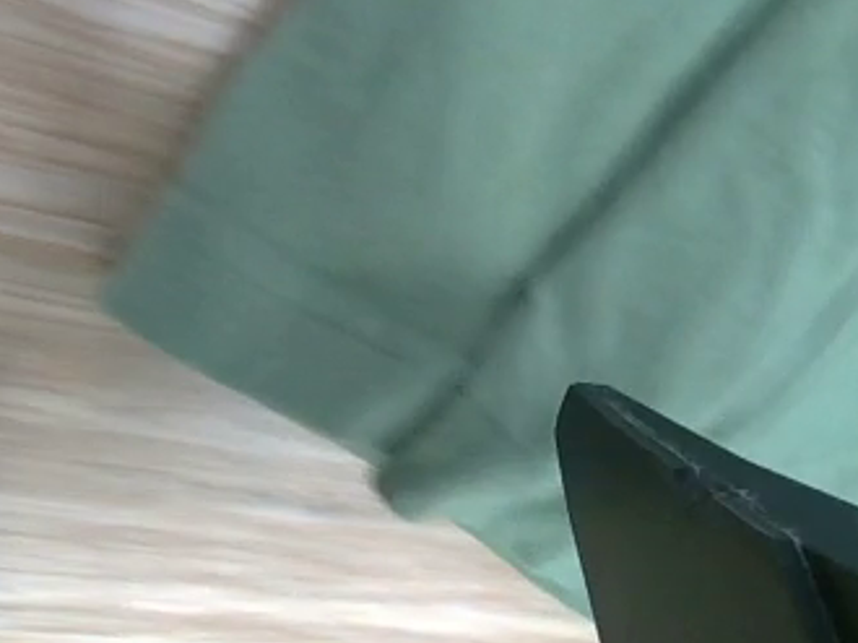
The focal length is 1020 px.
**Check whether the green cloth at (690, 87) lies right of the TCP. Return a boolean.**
True

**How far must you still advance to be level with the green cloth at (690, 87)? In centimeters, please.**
5.5 centimeters.

